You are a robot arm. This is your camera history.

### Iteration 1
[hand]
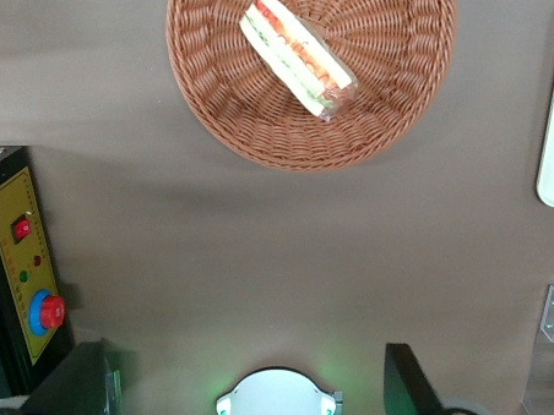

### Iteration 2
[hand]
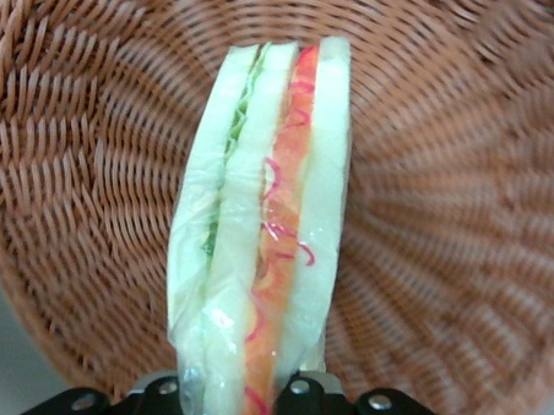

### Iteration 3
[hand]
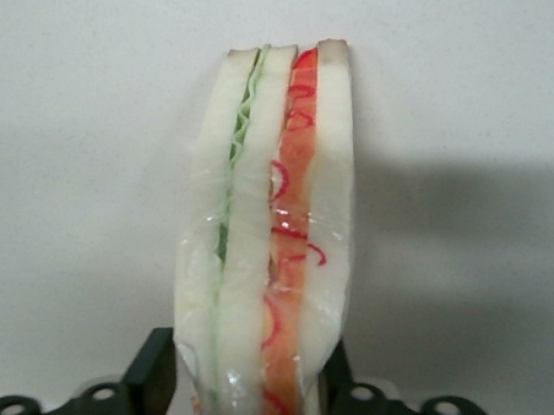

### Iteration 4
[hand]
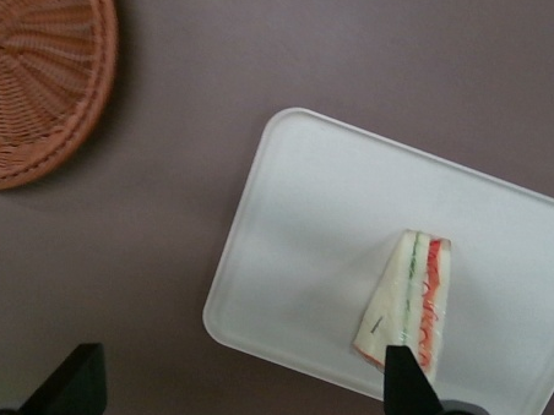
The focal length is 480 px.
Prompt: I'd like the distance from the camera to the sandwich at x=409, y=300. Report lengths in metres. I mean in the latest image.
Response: about 0.447 metres

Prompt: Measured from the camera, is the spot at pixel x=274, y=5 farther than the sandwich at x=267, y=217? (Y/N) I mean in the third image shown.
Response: Y

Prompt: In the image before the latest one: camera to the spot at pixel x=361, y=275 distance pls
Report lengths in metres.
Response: about 0.199 metres

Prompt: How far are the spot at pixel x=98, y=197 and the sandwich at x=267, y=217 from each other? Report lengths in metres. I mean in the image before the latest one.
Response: about 0.104 metres

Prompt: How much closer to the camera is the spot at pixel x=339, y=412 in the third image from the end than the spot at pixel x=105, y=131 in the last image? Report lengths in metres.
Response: 0.366 metres

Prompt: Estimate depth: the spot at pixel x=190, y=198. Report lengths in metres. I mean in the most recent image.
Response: about 0.487 metres

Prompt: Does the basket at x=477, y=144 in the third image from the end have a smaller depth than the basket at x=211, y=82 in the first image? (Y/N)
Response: Y

